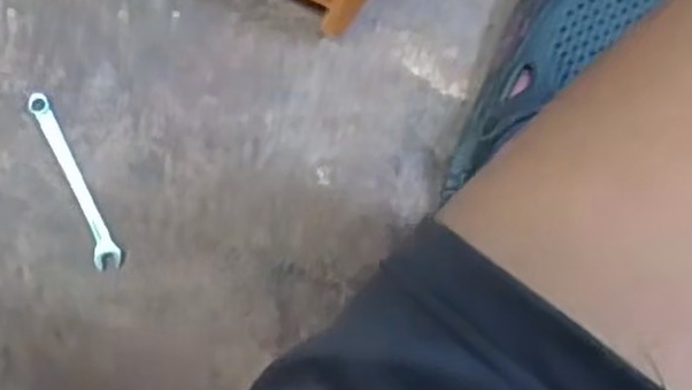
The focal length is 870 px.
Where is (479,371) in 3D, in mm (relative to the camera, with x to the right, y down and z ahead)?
(39, 52, 259)

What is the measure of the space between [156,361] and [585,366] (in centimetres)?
48.7

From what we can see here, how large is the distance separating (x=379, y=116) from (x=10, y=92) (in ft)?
0.938

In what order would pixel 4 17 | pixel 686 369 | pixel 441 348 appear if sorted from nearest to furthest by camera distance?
1. pixel 686 369
2. pixel 441 348
3. pixel 4 17

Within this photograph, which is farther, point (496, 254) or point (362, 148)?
point (362, 148)

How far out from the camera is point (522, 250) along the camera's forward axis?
0.265 meters

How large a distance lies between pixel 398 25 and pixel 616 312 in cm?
48.6

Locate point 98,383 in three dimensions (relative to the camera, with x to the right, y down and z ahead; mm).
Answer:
(-196, 149, 666)

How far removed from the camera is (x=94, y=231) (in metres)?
0.657

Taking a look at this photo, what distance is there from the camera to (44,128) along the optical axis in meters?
0.638

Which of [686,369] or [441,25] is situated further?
[441,25]

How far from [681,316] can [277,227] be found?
1.555 feet

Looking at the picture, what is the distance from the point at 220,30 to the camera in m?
0.668

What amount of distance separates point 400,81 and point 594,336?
0.475m

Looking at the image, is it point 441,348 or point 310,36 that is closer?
point 441,348

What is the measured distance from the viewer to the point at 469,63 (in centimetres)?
71.3

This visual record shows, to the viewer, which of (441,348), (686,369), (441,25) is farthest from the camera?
(441,25)

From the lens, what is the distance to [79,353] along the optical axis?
0.662 metres

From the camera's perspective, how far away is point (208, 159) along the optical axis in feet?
2.208

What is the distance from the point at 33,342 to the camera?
65.5 centimetres

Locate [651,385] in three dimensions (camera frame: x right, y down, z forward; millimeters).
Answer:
(80, 50, 235)

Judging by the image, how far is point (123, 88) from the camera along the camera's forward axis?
65.7cm
